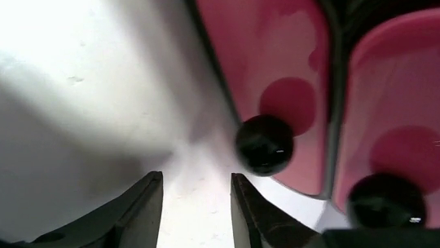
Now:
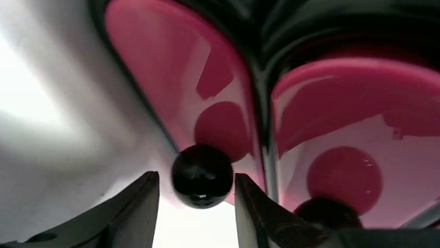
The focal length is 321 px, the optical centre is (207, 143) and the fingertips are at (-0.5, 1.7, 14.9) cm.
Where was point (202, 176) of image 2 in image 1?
[264, 146]
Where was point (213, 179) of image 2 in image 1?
[275, 149]
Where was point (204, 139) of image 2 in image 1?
[269, 109]
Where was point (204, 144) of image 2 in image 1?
[267, 115]
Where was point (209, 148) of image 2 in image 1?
[273, 119]
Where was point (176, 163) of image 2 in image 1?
[239, 132]
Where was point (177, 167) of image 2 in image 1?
[239, 136]
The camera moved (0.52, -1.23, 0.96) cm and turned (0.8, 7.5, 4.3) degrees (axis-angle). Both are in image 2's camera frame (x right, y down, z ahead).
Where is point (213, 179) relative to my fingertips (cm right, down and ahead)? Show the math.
In image 1: (275, 149)
Lens distortion: small
With the camera's turn undone = (275, 149) rotated by (-0.8, -7.5, -4.3) degrees = (233, 150)
Disparity in y = 150 − 179 = -29 px
Pixels from centre = 150 − 143 = 7 px
Depth = (focal length × move down − pixels from centre × move ahead) / disparity = (321 × (-1.23) − 7 × 0.96) / (-29) = (-394.83 − 6.72) / (-29) = -401.55 / (-29) = 13.8 cm
Right of the camera = (x − centre x) × depth / focal length = (213 − 207) × 13.8 / 321 = 0.3 cm
Down from the camera = (y − centre y) × depth / focal length = (179 − 143) × 13.8 / 321 = 1.5 cm
From the fingertips = (right, down, depth) − fingertips = (0.3, 1.5, 13.8) − (-0.5, 1.7, 14.9) = (0.8, -0.2, -1.1) cm
Would the fingertips close on that exact spot? yes
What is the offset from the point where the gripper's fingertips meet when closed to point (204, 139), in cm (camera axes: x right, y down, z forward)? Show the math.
In image 1: (269, 109)
Lens distortion: small
With the camera's turn undone = (269, 109) rotated by (-0.8, -7.5, -4.3) degrees = (224, 111)
Disparity in y = 111 − 139 = -28 px
Pixels from centre = 111 − 143 = -32 px
Depth = (focal length × move down − pixels from centre × move ahead) / disparity = (321 × (-1.23) − (-32) × 0.96) / (-28) = (-394.83 − (-30.72)) / (-28) = -364.11 / (-28) = 13.0 cm
Right of the camera = (x − centre x) × depth / focal length = (204 − 207) × 13.0 / 321 = -0.1 cm
Down from the camera = (y − centre y) × depth / focal length = (139 − 143) × 13.0 / 321 = -0.2 cm
From the fingertips = (right, down, depth) − fingertips = (-0.1, -0.2, 13.0) − (-0.5, 1.7, 14.9) = (0.4, -1.9, -1.9) cm
Would the fingertips close on that exact spot? no
